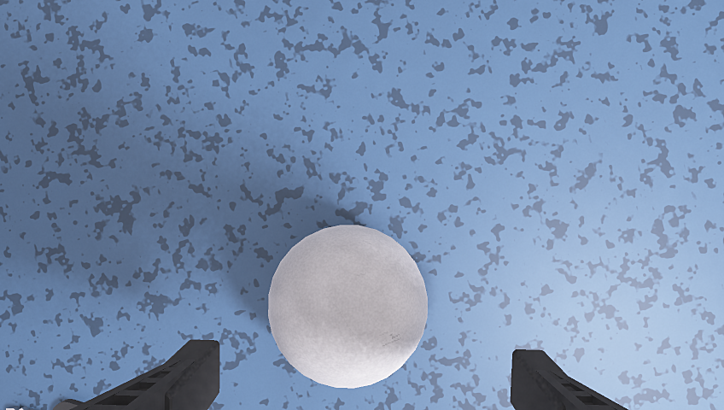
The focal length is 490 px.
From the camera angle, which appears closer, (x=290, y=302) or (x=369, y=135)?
(x=290, y=302)

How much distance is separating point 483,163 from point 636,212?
0.065 meters

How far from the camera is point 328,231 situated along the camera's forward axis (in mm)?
168

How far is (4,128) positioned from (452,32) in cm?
19.5

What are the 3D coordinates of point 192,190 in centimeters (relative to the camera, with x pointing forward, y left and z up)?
(20.8, 7.2, 0.6)

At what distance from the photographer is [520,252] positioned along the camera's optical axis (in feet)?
0.663

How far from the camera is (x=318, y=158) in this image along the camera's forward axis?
206 mm

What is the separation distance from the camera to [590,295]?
0.658 ft

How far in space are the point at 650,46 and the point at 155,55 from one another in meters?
0.205

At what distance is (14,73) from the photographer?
0.212 meters

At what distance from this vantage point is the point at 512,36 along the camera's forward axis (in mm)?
202

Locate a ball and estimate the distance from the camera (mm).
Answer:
(347,306), 149 mm

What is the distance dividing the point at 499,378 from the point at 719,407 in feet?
0.290

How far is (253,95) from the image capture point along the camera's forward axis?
0.679 feet

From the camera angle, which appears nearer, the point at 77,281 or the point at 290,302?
the point at 290,302

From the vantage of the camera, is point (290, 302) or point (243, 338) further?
point (243, 338)

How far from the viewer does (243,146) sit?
20.7 centimetres

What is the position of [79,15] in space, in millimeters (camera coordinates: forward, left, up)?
(211, 121, 81)
